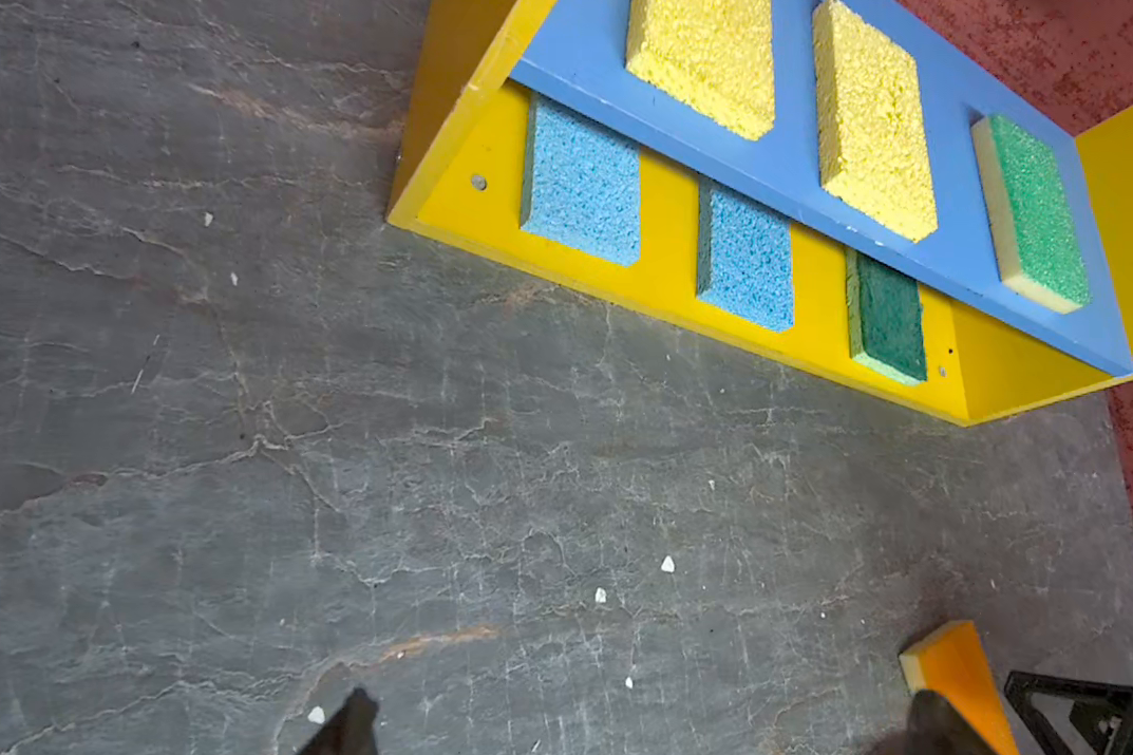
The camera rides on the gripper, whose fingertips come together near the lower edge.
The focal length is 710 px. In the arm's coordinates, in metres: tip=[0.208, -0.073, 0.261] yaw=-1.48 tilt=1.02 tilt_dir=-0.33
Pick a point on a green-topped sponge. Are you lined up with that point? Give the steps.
Green-topped sponge: at (1040, 257)
Where the gripper would land if lowered straight down: (280, 701)
Offset right in the image ≈ 0.365 m
Offset up in the image ≈ 0.226 m
Image right, in the arm's axes = (cos(yaw), sin(yaw)) = (cos(-1.48), sin(-1.48)) = (0.091, -0.996)
Image up, in the arm's axes = (-sin(yaw), cos(yaw)) = (0.996, 0.091)
Move = offset right × image right + offset up × image up = 0.365 × (0.091, -0.996) + 0.226 × (0.996, 0.091) = (0.258, -0.343) m
New position = tip + move = (0.208, -0.073) + (0.258, -0.343) = (0.466, -0.416) m
Distance to move = √(0.258² + (-0.343)²) = 0.429 m
Lined up (within 0.02 m)? 0.429 ≥ 0.02, so no
